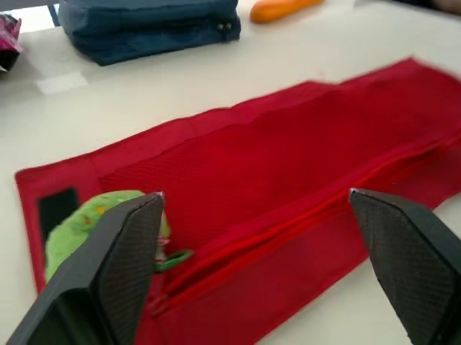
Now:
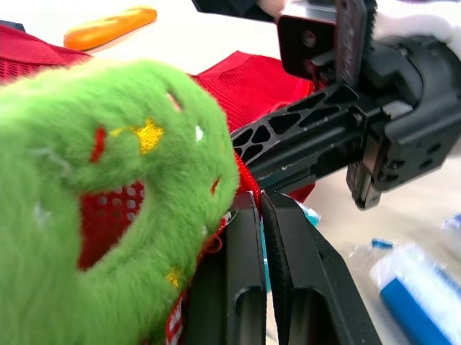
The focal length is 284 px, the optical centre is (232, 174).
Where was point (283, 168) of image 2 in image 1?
out of view
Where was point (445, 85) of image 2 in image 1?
out of view
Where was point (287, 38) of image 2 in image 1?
out of view
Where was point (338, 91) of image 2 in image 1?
out of view
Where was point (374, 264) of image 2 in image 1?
out of view
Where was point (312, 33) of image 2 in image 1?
out of view
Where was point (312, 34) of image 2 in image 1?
out of view
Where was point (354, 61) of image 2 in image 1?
out of view
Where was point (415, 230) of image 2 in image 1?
out of view
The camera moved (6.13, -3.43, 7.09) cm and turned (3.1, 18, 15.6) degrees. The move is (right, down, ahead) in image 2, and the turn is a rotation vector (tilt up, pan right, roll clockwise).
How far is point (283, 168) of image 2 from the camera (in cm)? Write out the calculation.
In image 1: out of view, so can't triangulate
Depth ≈ 10.8 cm
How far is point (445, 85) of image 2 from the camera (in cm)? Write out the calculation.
In image 1: out of view, so can't triangulate
Depth ≈ 9.7 cm
